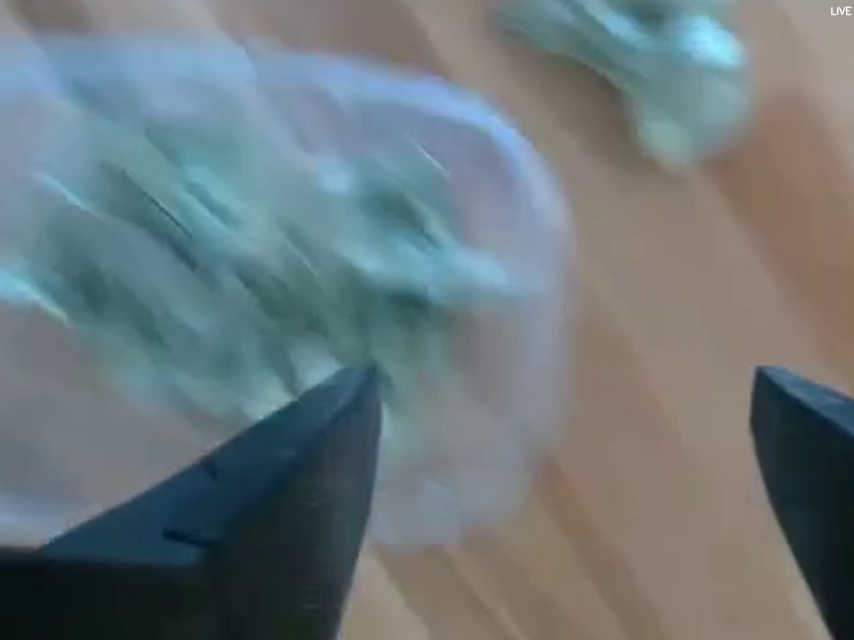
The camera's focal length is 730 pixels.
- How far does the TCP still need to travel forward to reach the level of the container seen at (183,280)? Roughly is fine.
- Around 3 inches to go.
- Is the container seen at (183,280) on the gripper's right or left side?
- I'd say left.
